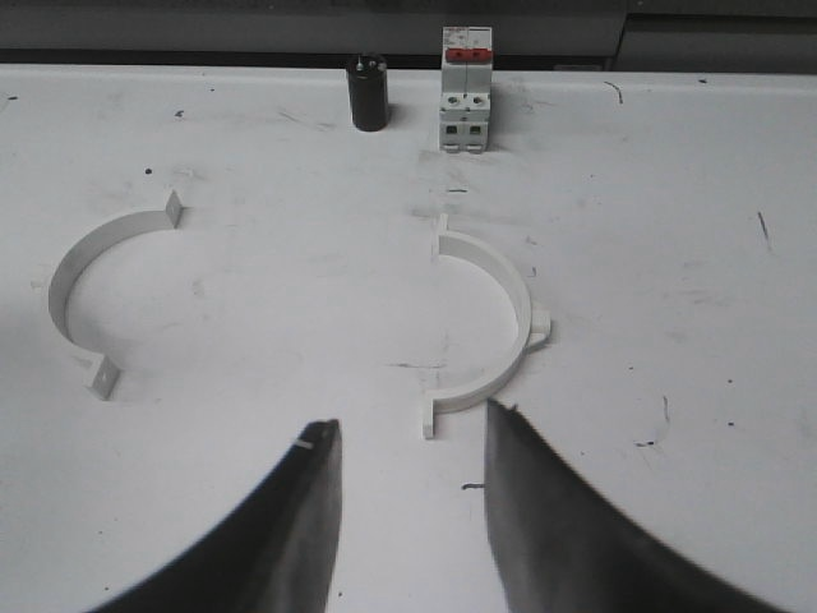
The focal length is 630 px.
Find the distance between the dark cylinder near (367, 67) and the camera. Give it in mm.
458 millimeters
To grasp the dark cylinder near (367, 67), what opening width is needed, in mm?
28 millimeters
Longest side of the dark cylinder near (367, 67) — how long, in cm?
6 centimeters
